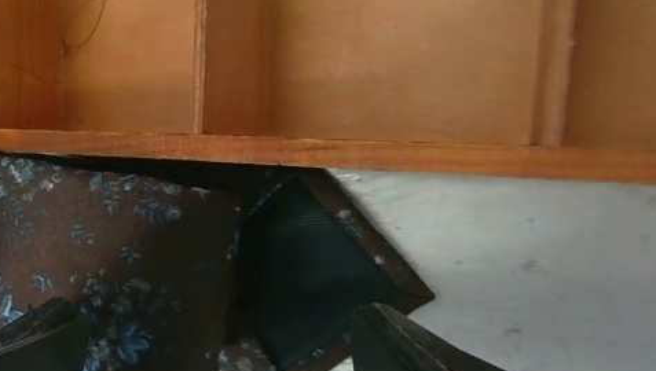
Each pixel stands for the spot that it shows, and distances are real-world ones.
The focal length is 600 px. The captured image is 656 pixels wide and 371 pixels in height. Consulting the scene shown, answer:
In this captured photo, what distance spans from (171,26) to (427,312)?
0.127 meters

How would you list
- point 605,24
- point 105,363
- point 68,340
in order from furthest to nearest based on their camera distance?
point 605,24
point 105,363
point 68,340

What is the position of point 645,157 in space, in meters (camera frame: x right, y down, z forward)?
(0.062, -0.005, 0.131)

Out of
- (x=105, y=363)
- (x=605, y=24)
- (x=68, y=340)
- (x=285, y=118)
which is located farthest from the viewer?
(x=285, y=118)

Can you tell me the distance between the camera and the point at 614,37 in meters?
0.172

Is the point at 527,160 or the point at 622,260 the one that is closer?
the point at 527,160

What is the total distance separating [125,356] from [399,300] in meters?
0.084

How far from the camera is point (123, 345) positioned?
0.500 ft

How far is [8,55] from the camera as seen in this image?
19.1 cm

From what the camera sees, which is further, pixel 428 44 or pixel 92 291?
pixel 428 44

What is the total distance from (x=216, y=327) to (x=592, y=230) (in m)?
0.109

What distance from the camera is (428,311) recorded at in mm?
191

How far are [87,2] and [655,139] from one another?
18.4cm

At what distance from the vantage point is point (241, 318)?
0.660 feet

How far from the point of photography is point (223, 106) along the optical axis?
165mm

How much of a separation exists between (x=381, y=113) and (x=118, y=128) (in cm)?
9.4

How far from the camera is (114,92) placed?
0.210 meters

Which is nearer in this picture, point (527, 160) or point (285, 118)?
point (527, 160)

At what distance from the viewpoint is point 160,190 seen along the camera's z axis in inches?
6.16

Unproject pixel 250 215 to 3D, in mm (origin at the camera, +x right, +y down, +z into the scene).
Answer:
(-26, 10, 195)

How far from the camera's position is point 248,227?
196 millimetres

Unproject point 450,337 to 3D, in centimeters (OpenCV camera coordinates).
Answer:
(3.7, 4.7, 18.9)

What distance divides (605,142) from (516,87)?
0.027 meters
